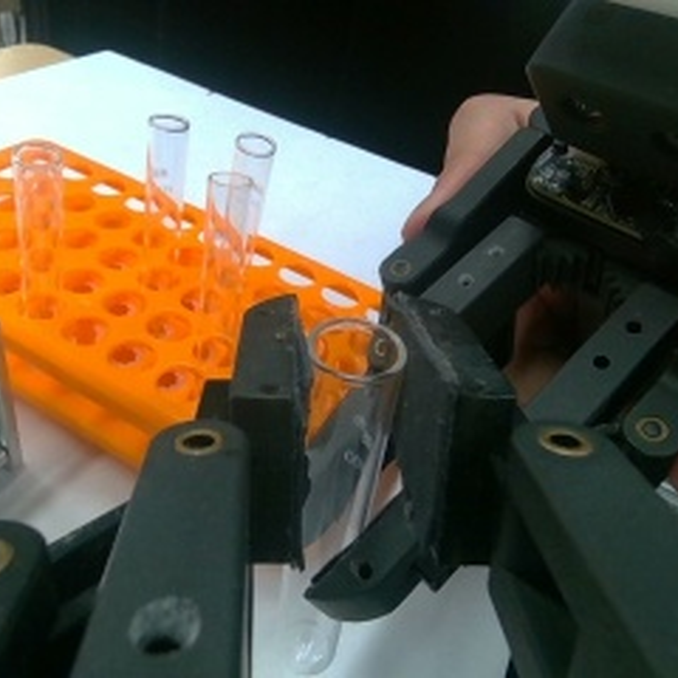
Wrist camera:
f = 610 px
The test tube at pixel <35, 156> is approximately 0.015 m in width.
